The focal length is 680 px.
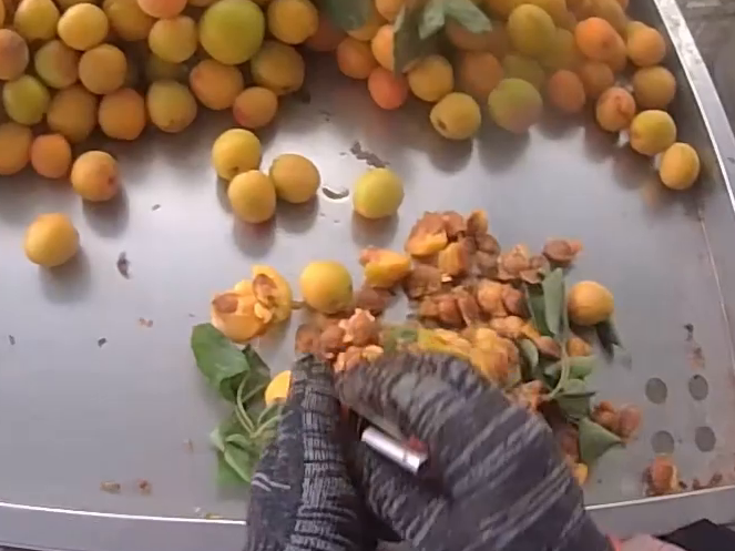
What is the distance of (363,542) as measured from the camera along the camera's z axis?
272 millimetres

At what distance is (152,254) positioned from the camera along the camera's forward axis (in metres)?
0.492

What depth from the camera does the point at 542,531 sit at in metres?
0.250

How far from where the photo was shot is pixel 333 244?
0.521 metres

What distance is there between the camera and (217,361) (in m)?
0.429

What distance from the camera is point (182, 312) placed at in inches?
18.05

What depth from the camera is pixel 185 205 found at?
0.528 metres

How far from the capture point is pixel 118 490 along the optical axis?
0.399m
